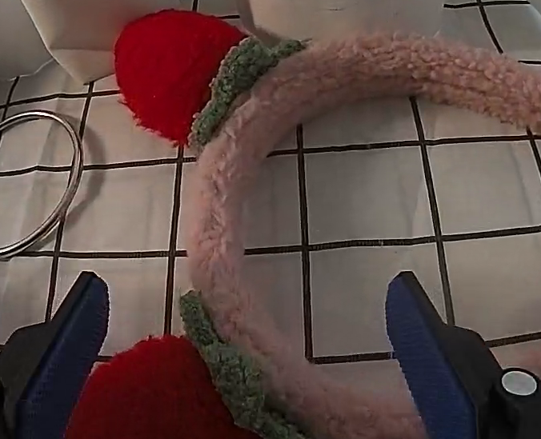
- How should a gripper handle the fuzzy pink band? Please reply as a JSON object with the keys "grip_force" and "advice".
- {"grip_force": "gentle", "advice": "Grasp the soft band itself and avoid pulling on the attached decorations."}
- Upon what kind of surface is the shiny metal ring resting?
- On a white cloth with dark grid lines.
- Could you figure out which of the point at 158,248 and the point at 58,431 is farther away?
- Probably the point at 158,248.
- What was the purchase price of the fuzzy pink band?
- The photo cannot show its price.
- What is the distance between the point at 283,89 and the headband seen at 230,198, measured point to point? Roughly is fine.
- 4 centimeters or so.
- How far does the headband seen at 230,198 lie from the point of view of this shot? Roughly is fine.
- 15 centimeters.
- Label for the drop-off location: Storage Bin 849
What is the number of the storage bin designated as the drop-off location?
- 849
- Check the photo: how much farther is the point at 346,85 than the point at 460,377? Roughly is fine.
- Estimated 10 centimeters.
